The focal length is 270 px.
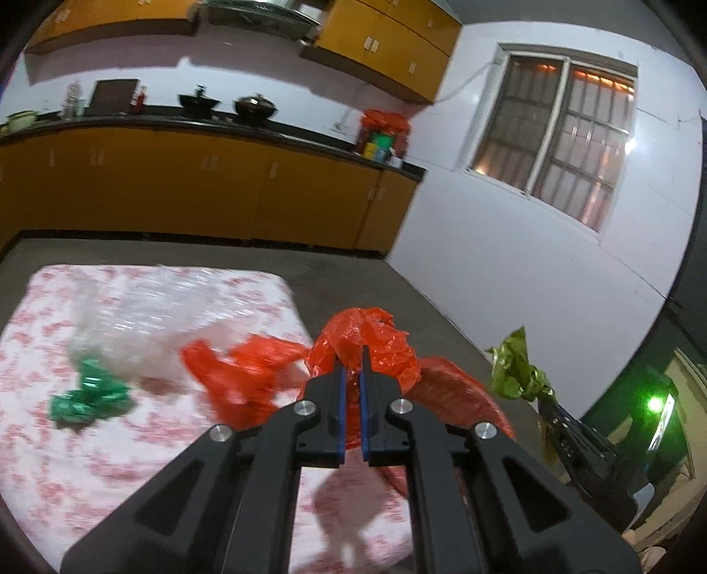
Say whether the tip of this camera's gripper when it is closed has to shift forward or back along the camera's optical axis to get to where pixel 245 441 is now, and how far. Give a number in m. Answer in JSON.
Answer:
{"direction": "back", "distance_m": 0.062}

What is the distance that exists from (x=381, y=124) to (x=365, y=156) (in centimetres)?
31.3

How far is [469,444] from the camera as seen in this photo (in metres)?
0.064

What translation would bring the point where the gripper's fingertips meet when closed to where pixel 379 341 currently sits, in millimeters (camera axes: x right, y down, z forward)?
(14, -8, 5)

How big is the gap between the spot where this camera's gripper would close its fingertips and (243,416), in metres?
0.164

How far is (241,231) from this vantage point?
5.350 ft

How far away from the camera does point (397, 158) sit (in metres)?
2.053

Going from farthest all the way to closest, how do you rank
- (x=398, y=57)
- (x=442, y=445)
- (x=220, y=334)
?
1. (x=398, y=57)
2. (x=220, y=334)
3. (x=442, y=445)

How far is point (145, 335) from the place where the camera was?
0.232 m

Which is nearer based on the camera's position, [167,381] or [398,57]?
[167,381]

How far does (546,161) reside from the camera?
127.2 centimetres

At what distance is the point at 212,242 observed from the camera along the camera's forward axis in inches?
63.86

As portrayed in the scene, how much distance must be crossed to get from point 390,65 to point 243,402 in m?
2.237

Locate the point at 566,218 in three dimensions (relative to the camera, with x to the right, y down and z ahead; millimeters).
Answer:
(1177, -388, 1110)

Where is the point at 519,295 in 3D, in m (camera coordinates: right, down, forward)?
(0.963, 0.036, 1.356)

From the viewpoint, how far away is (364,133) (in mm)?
2034

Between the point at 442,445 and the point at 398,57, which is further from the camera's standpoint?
the point at 398,57

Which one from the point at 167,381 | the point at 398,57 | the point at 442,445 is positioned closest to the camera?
the point at 442,445

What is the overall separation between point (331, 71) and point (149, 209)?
171.9 cm

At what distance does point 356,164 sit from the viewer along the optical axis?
1723 millimetres

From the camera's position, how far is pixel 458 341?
1.594m

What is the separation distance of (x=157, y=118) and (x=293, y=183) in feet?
3.233

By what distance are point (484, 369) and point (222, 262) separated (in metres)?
1.665

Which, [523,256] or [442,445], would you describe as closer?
[442,445]

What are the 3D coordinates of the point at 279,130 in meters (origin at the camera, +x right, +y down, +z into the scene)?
(-0.566, -1.232, 1.801)

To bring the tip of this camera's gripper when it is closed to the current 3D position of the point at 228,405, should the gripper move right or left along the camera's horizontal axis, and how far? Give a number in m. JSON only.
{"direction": "left", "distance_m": 0.111}

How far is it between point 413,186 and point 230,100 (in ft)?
5.204
